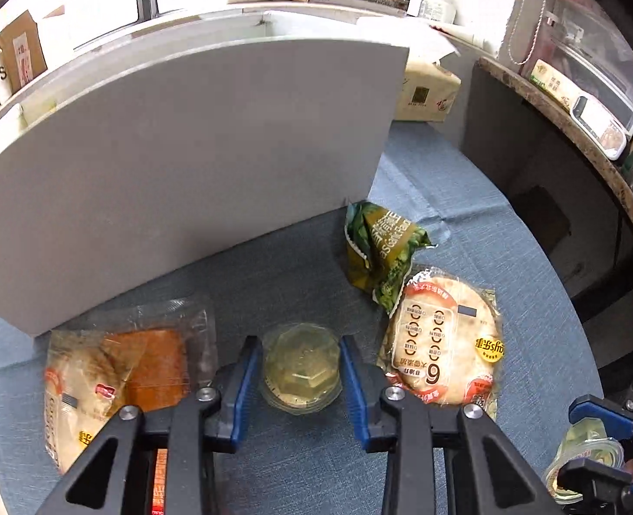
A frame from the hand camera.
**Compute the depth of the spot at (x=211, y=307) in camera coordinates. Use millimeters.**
approximately 139mm

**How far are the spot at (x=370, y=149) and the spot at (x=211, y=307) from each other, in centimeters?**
approximately 13.3cm

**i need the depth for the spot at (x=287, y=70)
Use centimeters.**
approximately 8.8cm

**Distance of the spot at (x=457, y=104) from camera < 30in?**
yes

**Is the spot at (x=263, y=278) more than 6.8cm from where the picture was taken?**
yes

